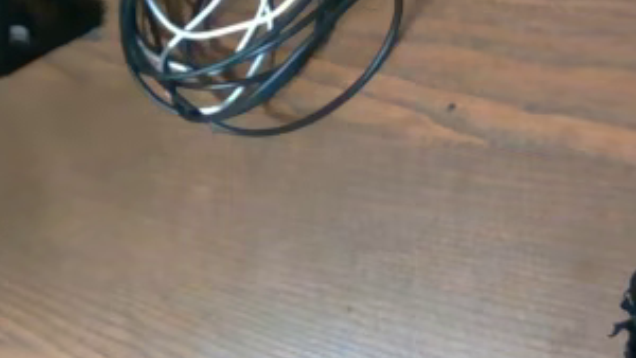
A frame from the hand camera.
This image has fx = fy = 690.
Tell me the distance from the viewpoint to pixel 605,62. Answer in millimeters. 346 mm.
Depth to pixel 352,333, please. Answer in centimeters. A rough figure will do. 37 cm.
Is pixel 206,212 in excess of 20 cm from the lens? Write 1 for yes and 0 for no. 1
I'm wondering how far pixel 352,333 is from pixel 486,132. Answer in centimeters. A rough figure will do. 13 cm.
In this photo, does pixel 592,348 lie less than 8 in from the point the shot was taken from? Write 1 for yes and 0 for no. 0
